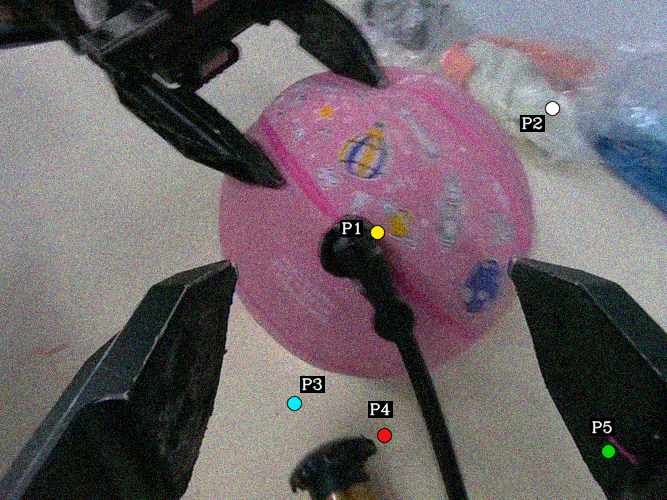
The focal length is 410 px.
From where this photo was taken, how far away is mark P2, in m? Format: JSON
{"result_m": 0.423}
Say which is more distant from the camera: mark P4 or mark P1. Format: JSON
{"result": "mark P4"}
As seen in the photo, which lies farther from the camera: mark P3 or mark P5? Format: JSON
{"result": "mark P3"}
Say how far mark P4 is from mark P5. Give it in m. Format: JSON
{"result_m": 0.189}
